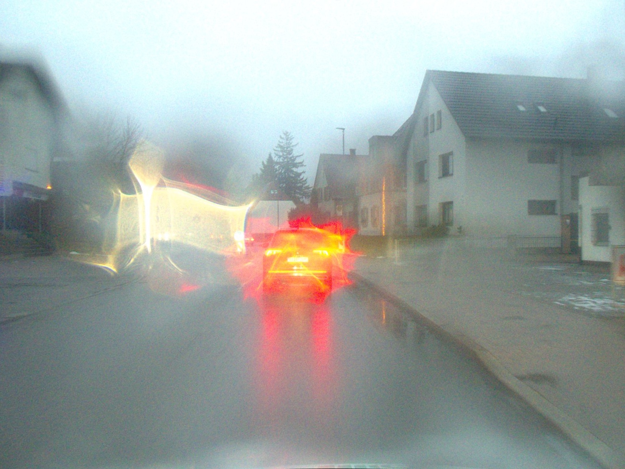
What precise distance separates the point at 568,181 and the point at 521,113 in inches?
186

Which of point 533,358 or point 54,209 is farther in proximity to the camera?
point 54,209

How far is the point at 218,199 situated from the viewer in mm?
38835

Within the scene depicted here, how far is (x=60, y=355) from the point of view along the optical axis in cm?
821

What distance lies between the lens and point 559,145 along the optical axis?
116 ft

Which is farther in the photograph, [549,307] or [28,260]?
[28,260]

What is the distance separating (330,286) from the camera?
15.5 meters

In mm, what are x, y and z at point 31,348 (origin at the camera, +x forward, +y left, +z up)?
(8775, 3837, -1490)

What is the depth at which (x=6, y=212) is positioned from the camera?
122 feet

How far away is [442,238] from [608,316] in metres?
24.8

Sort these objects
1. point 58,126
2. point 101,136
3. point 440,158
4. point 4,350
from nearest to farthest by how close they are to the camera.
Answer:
1. point 4,350
2. point 440,158
3. point 58,126
4. point 101,136

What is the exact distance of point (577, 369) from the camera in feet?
22.3

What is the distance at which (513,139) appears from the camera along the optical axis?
34.9 metres

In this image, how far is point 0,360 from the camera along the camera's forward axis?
825 centimetres

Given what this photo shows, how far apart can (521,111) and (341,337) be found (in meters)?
31.2

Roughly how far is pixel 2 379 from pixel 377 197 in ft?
156

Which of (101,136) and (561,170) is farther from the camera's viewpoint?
(101,136)

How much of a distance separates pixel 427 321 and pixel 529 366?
160 inches

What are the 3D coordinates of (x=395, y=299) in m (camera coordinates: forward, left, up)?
(14.59, -1.93, -1.44)

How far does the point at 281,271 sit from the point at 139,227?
113ft

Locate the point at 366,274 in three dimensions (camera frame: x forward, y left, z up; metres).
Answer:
(22.06, -1.90, -1.32)

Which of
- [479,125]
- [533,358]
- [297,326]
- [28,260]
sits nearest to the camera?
[533,358]

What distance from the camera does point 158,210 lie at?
48.2m
